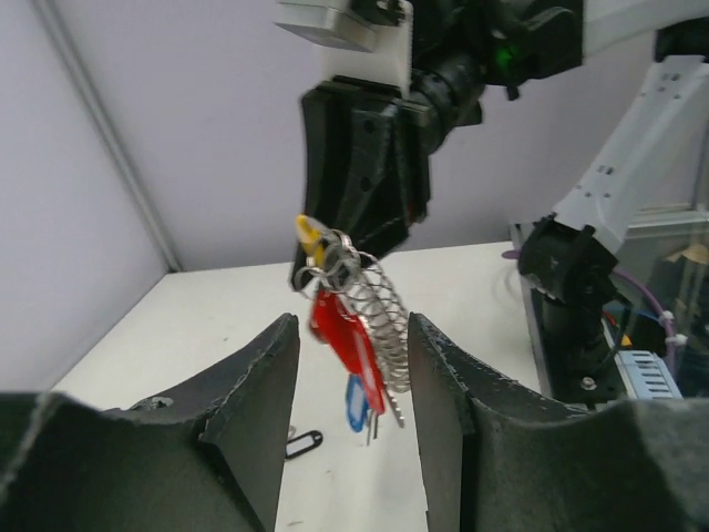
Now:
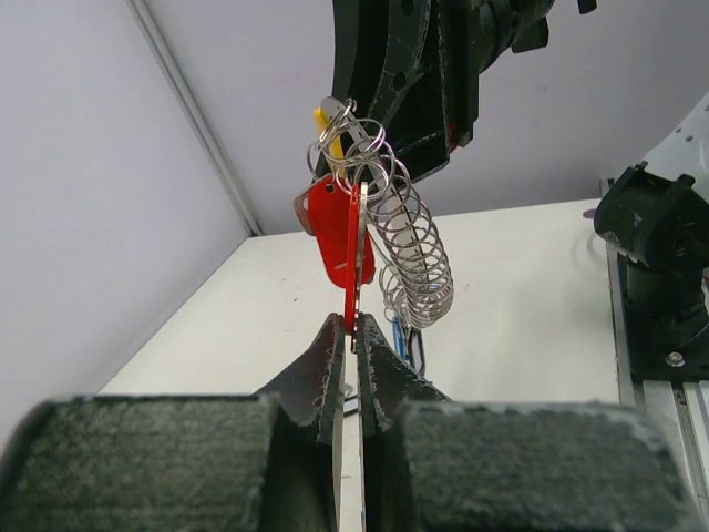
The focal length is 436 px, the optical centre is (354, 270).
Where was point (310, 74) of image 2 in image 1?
[242, 113]
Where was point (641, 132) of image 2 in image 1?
[542, 184]
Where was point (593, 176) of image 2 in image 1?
[501, 220]
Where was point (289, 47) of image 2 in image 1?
[221, 85]
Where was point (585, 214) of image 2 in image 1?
[503, 255]
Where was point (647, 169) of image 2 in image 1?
[556, 219]
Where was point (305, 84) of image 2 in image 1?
[236, 122]
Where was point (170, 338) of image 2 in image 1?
[79, 386]
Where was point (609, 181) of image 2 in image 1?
[517, 225]
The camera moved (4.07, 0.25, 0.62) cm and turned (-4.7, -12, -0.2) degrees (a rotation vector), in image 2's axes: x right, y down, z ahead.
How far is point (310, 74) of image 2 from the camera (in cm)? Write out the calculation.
In image 1: (242, 113)
Lens distortion: small
Without the rotation = (242, 113) rotated by (4.7, 12, 0.2) degrees = (334, 77)
Disparity in x = 334 - 310 = 24 px
Pixels from centre = 334 - 354 = -20 px
Depth = (focal length * move right - pixels from centre * move ahead) / disparity = (436 * 4.07 - (-20) * 0.62) / 24 = (1774.52 - (-12.4)) / 24 = 1786.92 / 24 = 74.5 cm
